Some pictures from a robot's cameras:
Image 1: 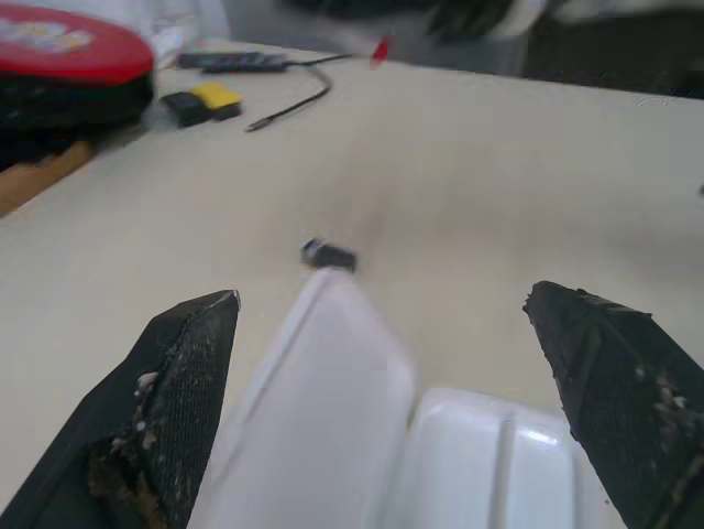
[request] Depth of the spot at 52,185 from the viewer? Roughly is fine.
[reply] The spot at 52,185 sits about 16 inches away.
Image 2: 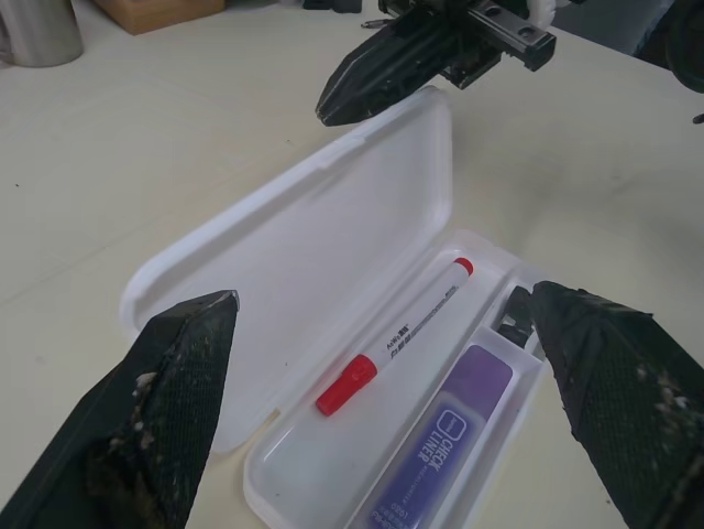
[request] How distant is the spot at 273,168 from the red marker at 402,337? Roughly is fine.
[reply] Best guess: 7 inches.
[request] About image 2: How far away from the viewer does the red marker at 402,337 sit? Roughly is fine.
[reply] It's roughly 9 inches from the lens.
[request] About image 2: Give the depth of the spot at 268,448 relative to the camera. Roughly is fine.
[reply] Depth: 8 inches.
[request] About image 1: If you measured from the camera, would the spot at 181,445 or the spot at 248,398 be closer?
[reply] The spot at 181,445 is nearer the lens.
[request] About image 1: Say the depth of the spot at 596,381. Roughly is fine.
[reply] I'd say 3 inches.
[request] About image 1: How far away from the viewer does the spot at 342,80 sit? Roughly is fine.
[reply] Close to 23 inches.
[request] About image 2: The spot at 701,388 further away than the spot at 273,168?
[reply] no
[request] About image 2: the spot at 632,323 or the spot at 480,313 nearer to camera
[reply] The spot at 632,323 sits closer.
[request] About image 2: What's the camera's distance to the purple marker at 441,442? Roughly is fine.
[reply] That's 7 inches.
